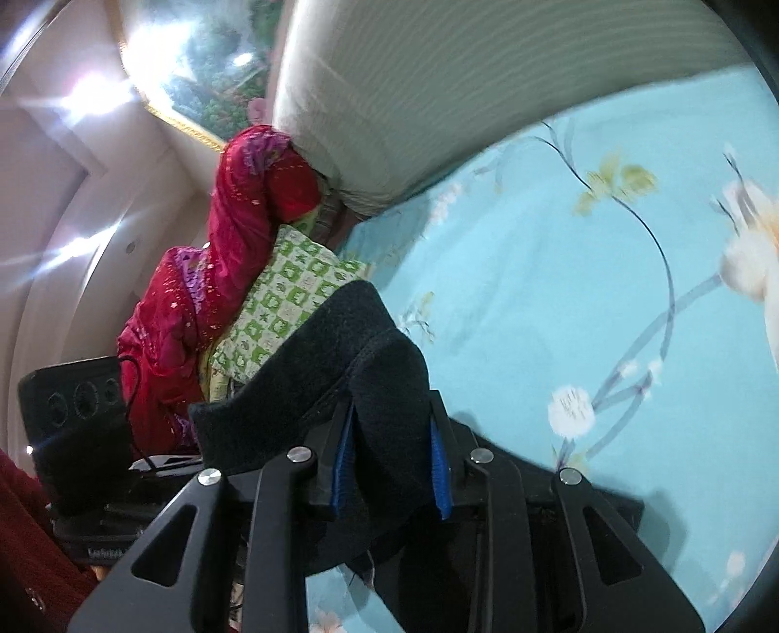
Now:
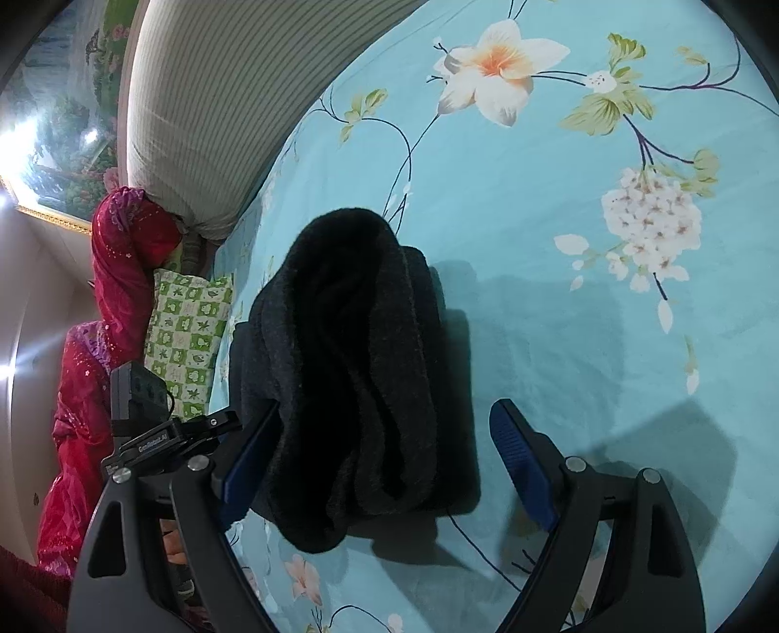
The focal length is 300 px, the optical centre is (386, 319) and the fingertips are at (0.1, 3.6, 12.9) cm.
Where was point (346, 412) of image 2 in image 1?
out of view
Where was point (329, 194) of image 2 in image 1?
[543, 276]
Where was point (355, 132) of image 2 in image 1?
[600, 213]
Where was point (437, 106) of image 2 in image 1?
[720, 261]
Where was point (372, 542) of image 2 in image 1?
out of view
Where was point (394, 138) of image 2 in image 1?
[656, 267]
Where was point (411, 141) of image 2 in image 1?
[677, 291]
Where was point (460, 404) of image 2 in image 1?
out of view
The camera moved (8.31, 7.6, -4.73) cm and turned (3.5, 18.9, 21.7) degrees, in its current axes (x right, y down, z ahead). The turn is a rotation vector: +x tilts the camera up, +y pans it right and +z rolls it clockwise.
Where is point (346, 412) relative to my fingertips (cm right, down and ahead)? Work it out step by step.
Same point in image 1: out of view, so can't triangulate
Depth by eye ≈ 10.0 cm
Right of the camera = (x - centre x) * depth / focal length = (346 - 386) * 10.0 / 300 = -1.3 cm
Down from the camera = (y - centre y) * depth / focal length = (412 - 319) * 10.0 / 300 = 3.1 cm
Offset = (right, down, depth) - fingertips = (-1.3, 3.1, 10.0) - (0.1, 3.6, 12.9) = (-1.4, -0.5, -2.9) cm
If I closed now, would that point be between the fingertips? maybe
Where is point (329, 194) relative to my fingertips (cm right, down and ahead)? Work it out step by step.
Same point in image 1: (543, 276)
Lens distortion: too large to triangulate
Depth by eye ≈ 26.8 cm
Right of the camera ≈ -5.5 cm
Down from the camera ≈ -12.1 cm
Offset = (right, down, depth) - fingertips = (-5.5, -12.1, 26.8) - (0.1, 3.6, 12.9) = (-5.6, -15.7, 13.9) cm
If I closed now, would that point be between the fingertips? no
